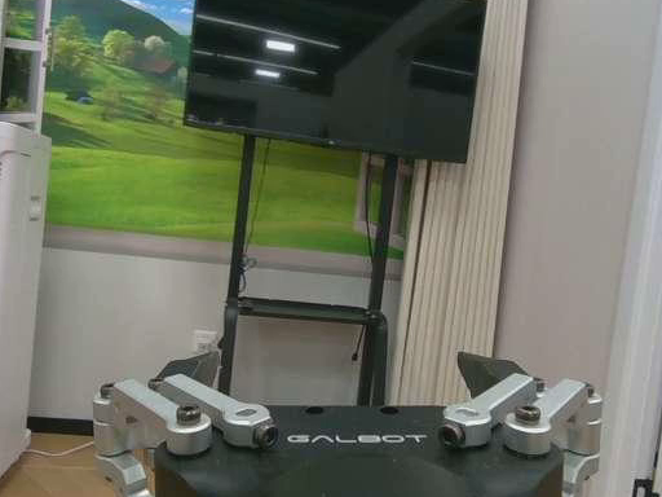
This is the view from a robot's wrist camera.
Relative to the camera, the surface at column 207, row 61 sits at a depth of 155.0 cm.
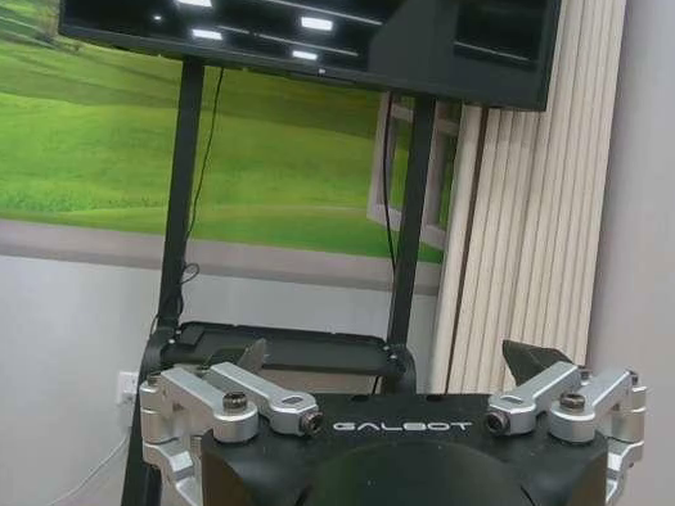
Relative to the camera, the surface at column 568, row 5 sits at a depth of 109.7 cm.
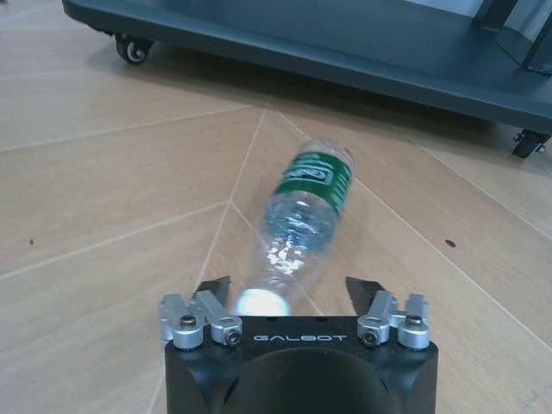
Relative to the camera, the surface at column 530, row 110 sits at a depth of 38.8 cm.
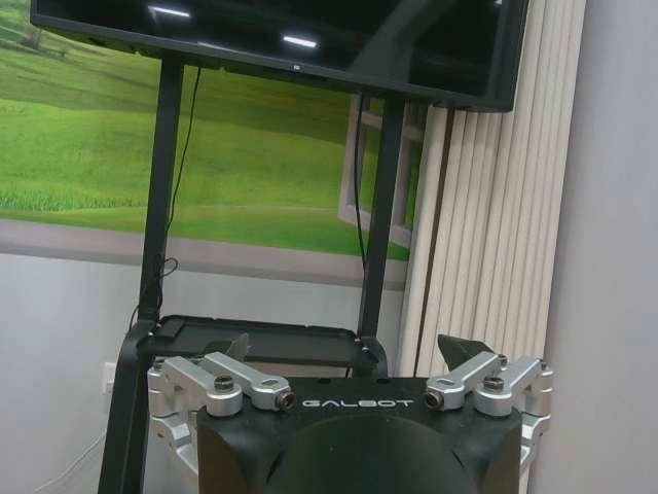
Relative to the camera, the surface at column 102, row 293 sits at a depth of 101.2 cm.
